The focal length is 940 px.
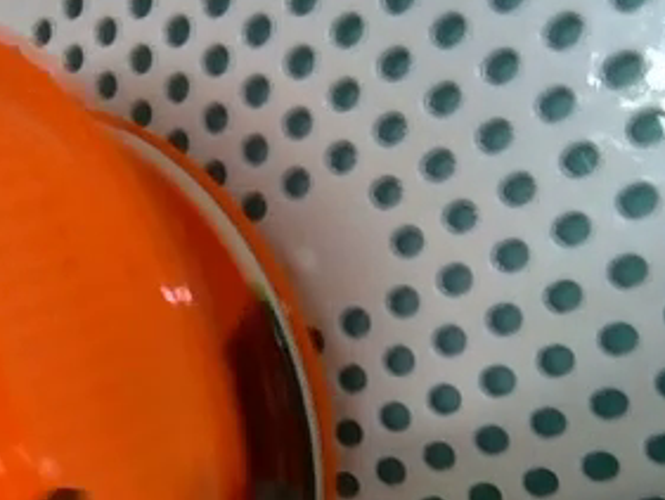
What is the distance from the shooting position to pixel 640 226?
17.3 centimetres

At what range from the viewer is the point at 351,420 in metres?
0.20

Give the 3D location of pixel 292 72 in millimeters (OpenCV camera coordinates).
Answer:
(-9, -36, 201)

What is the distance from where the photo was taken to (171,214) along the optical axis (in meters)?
0.17

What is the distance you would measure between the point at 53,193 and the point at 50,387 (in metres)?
0.05

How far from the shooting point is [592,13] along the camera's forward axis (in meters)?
0.17

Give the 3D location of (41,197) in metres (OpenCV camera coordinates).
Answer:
(-0.060, -0.011, 0.190)

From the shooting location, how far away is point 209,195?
0.18 m

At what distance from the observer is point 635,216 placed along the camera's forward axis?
17.3 centimetres

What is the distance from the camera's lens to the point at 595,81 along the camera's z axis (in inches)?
6.86

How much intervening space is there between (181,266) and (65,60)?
8.9cm

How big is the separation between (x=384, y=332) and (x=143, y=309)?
0.05 m

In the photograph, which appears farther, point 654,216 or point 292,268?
point 292,268

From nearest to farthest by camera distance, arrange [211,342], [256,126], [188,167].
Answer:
1. [211,342]
2. [188,167]
3. [256,126]

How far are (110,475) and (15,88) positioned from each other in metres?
0.08

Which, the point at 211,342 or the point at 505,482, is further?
the point at 505,482

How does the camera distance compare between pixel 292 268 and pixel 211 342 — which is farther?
pixel 292 268

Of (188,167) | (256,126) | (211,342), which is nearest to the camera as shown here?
(211,342)

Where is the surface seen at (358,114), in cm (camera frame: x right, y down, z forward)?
(0.4, -2.6, 19.5)

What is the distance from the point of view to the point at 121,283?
0.18 metres

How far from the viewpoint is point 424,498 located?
0.645 ft

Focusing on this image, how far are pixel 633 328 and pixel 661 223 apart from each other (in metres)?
0.02

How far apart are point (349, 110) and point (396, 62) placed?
0.01 metres
